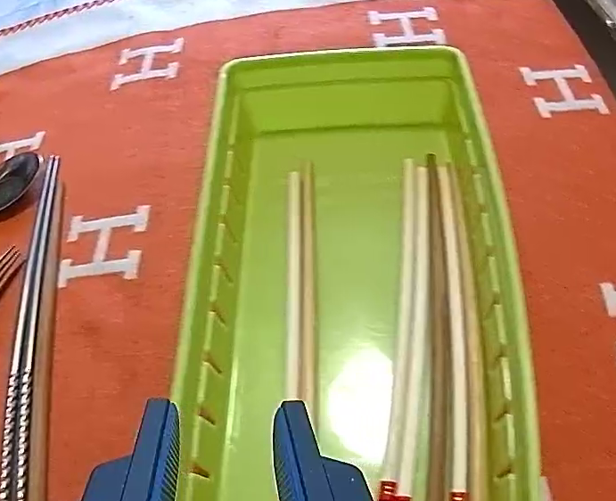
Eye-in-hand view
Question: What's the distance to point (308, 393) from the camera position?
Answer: ~8.3 inches

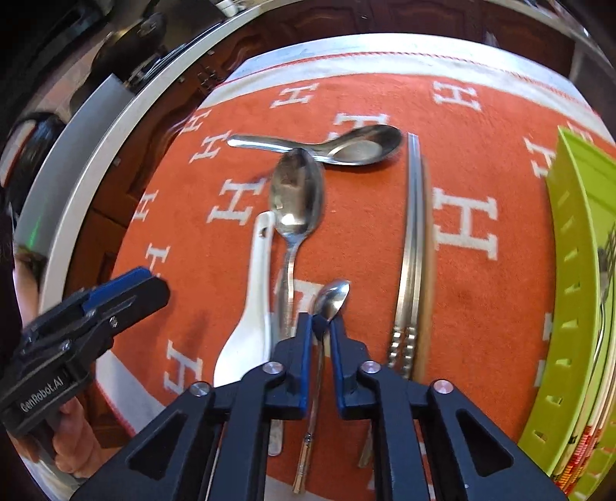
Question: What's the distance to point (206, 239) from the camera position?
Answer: ~7.2 inches

